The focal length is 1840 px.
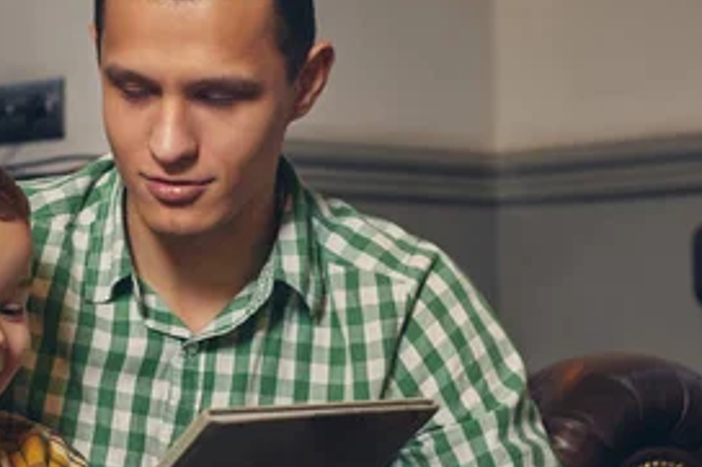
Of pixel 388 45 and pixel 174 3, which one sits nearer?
pixel 174 3

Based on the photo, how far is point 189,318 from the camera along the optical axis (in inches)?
71.8

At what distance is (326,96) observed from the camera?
323 centimetres

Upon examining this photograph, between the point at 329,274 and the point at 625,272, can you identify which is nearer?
the point at 329,274

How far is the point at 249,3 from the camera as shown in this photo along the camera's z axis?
1.77m

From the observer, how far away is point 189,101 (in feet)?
5.65

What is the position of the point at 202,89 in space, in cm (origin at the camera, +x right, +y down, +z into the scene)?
(-14, -14, 173)

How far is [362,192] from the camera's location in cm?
326

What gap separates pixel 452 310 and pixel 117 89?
41cm

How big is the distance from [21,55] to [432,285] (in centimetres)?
132

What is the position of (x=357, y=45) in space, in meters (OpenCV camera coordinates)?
(0.01, -0.34, 3.30)

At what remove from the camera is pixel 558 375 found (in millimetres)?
2014

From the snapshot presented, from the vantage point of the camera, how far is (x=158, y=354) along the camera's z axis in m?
1.80

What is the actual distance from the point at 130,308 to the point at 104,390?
0.09 m

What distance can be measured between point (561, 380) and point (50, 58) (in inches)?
50.4

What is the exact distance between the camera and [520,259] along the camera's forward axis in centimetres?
368

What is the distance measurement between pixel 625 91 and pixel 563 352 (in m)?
0.52

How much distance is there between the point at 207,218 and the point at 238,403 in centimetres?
20

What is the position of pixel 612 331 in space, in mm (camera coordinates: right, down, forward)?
(504, 190, 3566)

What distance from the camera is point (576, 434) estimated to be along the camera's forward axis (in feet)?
6.27

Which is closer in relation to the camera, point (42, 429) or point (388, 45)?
point (42, 429)
